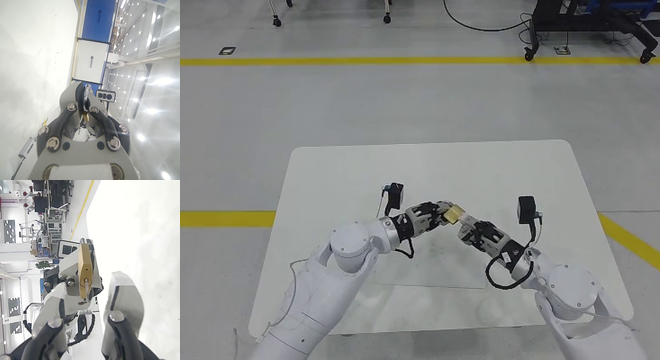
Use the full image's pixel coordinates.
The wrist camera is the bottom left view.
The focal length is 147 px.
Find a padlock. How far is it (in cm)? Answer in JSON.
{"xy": [86, 264], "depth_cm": 12.7}
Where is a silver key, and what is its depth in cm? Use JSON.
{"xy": [87, 290], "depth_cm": 14.5}
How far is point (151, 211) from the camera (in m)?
0.294
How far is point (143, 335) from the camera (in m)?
0.358
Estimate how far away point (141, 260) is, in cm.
33.8
